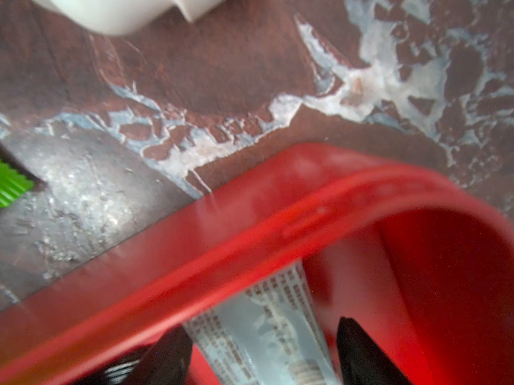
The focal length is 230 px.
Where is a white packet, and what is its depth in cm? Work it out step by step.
Position in the image: (278, 334)
Endpoints: (212, 370), (322, 333)
Span in pixels = sqrt((322 - 212)**2 + (370 - 333)**2) = 116 px
True span ~ 4.6 cm
Depth = focal length * true span / span in pixels = 230 * 4.6 / 116 = 9.1 cm
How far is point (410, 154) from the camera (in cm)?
9.1
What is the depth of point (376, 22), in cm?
7.7
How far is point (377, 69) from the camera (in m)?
0.081
